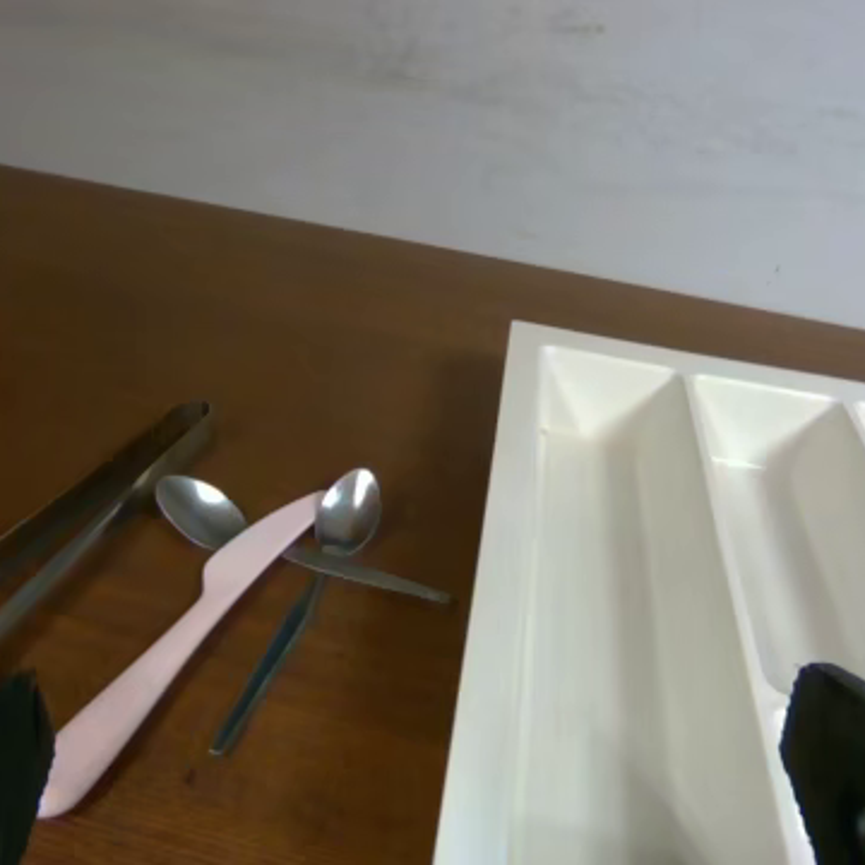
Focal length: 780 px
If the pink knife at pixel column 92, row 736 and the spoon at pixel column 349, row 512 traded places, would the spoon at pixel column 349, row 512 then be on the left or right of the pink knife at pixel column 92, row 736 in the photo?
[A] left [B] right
[A]
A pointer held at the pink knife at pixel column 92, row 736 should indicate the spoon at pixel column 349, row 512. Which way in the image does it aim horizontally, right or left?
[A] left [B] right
[B]
